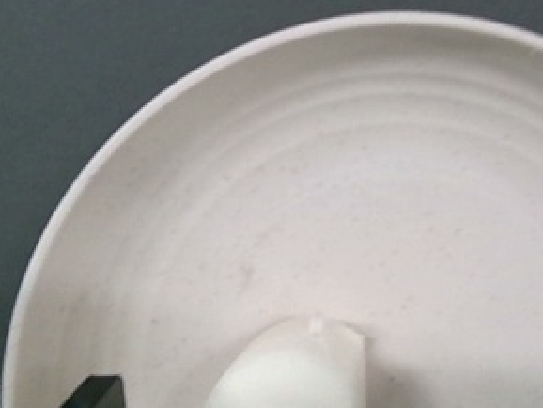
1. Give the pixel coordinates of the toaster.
not found
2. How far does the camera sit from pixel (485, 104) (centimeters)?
18.3 centimeters
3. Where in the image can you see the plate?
(534, 213)
